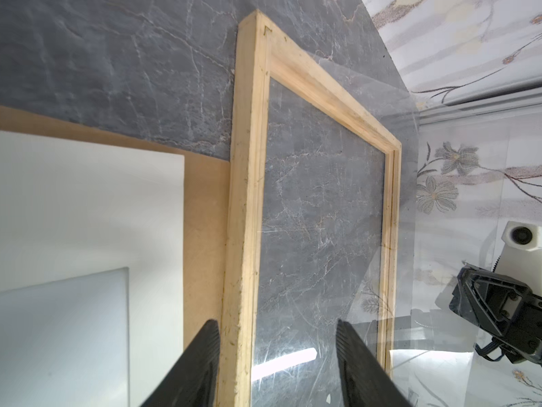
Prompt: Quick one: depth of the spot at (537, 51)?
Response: 0.411 m

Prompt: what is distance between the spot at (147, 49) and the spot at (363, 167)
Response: 0.282 m

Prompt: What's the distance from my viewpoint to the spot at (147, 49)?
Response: 0.115 m

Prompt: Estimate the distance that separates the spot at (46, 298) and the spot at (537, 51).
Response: 0.745 m

